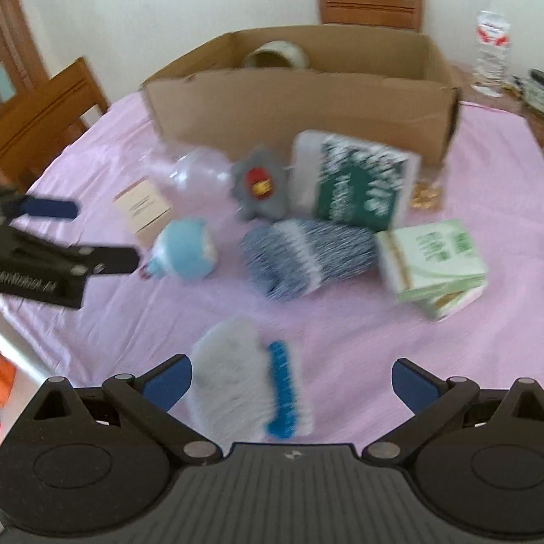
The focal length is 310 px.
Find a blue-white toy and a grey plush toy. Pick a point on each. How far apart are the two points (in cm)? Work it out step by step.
Blue-white toy: pixel (183, 250), depth: about 19.8 cm
Grey plush toy: pixel (260, 178), depth: about 19.0 cm
Offset across the image: about 6.9 cm
Depth offset = 19.8 - 19.0 = 0.8 cm
Straight-line distance = sqrt(offset across the image^2 + depth offset^2) = sqrt(6.9^2 + 0.8^2) = 6.9 cm
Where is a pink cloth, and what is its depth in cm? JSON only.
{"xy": [532, 324], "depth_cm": 17.9}
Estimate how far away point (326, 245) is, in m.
0.19
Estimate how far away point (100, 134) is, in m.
0.41
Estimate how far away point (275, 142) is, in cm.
26.6
